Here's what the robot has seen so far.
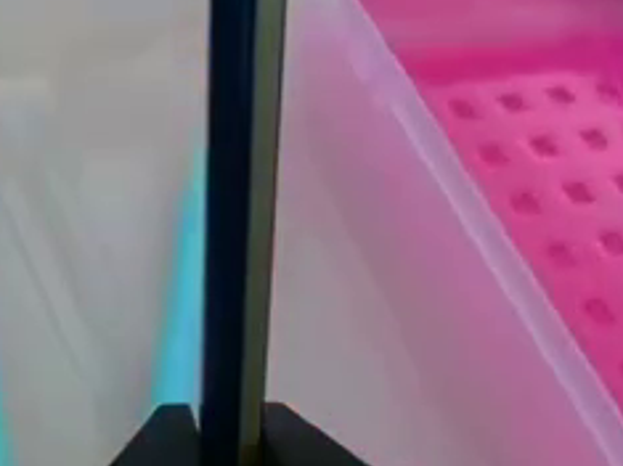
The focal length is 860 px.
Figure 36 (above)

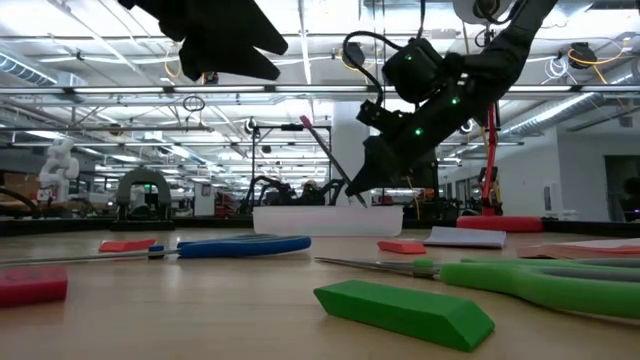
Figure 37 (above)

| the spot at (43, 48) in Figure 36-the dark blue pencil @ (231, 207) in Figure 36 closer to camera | the dark blue pencil @ (231, 207) in Figure 36 |
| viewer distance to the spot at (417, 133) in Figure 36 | 192 mm |
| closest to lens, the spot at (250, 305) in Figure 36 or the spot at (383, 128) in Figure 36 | the spot at (250, 305) in Figure 36 |
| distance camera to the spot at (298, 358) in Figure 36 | 187 mm |
